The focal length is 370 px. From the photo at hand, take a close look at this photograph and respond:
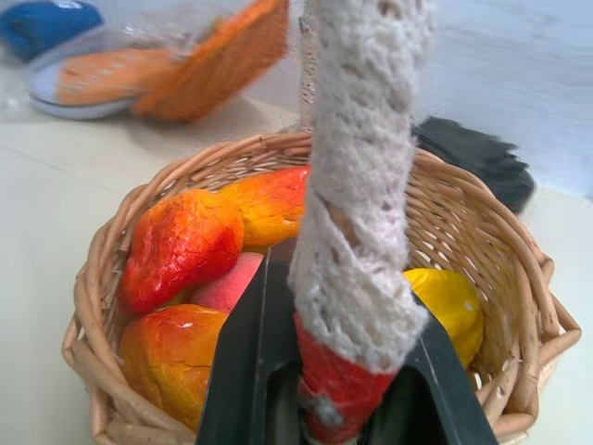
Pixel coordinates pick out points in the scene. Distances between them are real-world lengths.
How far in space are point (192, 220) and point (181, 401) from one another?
7.7 cm

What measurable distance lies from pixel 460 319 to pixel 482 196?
0.063m

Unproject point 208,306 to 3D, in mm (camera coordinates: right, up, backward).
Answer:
(-37, -38, -164)

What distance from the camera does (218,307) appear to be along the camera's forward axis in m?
0.165

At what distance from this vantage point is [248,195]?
20.5 cm

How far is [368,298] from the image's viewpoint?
0.177 ft

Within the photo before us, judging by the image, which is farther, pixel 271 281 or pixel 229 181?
pixel 229 181

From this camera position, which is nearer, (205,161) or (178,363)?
(178,363)

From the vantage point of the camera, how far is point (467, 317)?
17.6cm

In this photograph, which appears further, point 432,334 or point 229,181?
point 229,181

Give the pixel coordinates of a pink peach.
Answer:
(235,283)

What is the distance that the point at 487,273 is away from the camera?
0.184 metres

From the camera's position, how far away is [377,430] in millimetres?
63

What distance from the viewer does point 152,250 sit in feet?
0.533

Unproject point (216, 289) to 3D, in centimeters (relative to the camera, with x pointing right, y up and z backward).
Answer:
(-3.6, -3.2, -17.2)

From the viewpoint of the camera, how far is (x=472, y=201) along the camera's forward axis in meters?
0.194

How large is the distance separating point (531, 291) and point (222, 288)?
13.5cm
